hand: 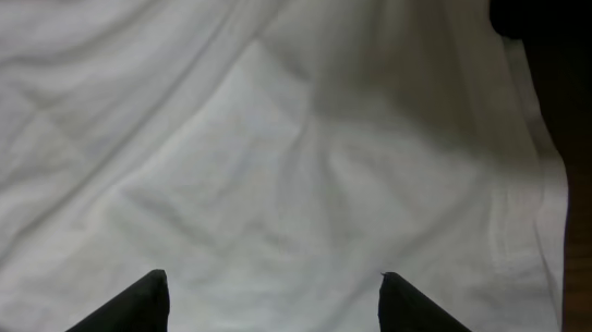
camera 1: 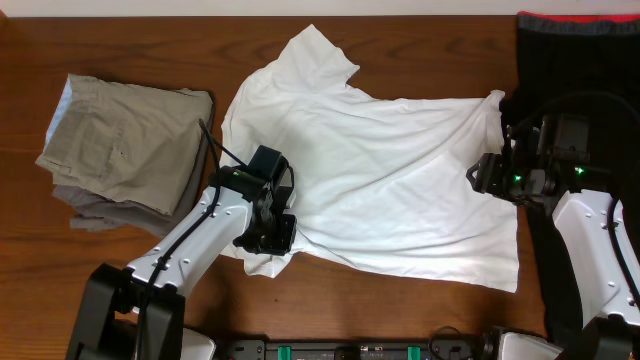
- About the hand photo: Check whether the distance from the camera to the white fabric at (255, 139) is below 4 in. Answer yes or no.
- no
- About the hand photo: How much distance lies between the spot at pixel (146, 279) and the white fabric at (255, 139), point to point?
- That's roughly 5.1 in.
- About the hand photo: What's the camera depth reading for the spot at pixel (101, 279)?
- Depth: 9.8 in.
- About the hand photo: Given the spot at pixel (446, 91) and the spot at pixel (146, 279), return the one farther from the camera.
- That's the spot at pixel (446, 91).
